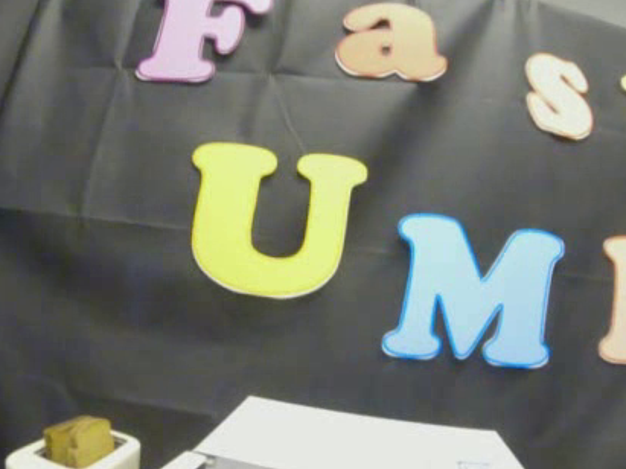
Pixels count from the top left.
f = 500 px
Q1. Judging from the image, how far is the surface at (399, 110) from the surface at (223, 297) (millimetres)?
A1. About 588 mm apart.

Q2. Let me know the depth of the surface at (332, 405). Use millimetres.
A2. The surface at (332, 405) sits about 912 mm away.

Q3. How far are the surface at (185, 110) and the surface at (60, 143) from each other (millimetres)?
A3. Best guess: 290 mm.

